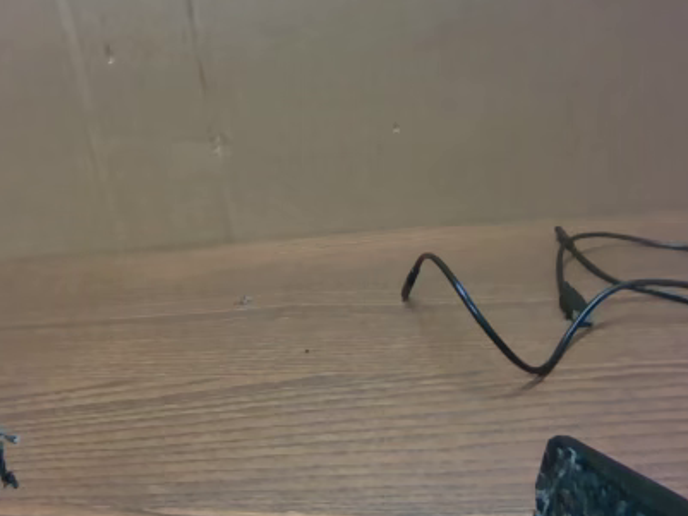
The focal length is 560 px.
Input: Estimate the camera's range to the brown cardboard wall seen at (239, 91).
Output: 22.7 inches
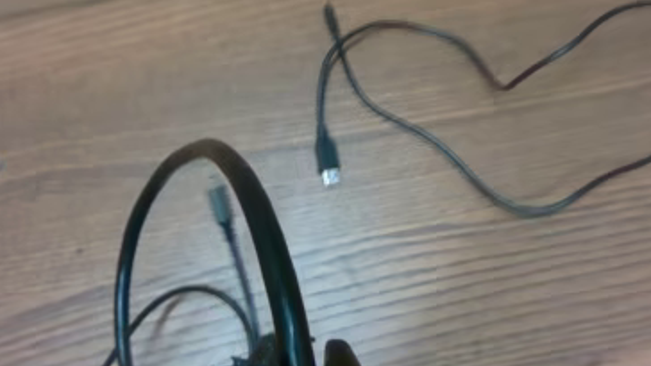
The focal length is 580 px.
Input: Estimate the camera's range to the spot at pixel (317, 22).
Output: 19.9 inches
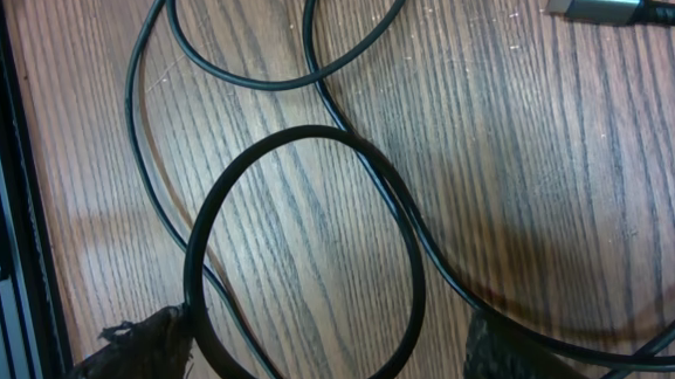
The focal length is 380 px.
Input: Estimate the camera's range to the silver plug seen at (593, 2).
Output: 5.4 inches
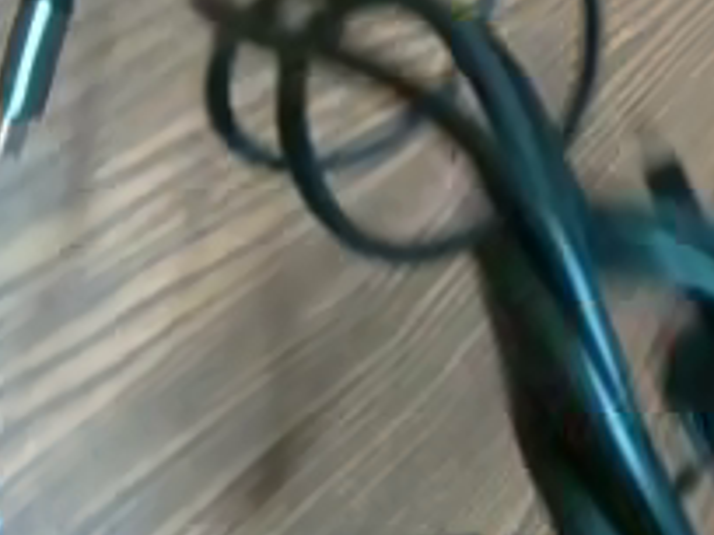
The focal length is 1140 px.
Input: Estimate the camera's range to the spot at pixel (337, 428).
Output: 13.9 inches
